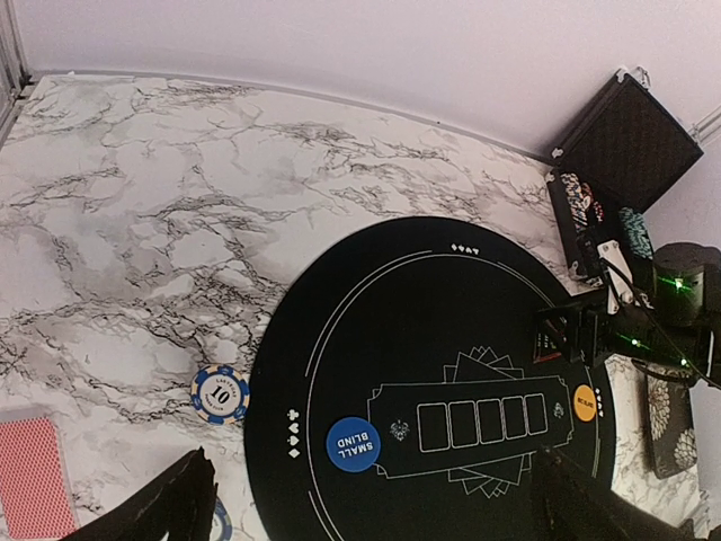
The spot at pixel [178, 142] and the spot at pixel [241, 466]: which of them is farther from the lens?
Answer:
spot at pixel [178, 142]
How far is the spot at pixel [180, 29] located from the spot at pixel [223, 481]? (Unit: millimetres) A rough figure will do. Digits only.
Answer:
491
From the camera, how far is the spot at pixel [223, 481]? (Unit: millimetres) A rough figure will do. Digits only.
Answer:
257
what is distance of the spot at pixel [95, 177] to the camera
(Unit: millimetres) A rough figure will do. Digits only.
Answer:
311
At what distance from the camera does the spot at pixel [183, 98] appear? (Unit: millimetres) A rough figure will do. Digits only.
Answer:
390
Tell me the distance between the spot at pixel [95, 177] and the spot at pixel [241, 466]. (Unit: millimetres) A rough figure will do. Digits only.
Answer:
312
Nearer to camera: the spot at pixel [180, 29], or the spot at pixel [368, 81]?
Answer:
spot at pixel [180, 29]
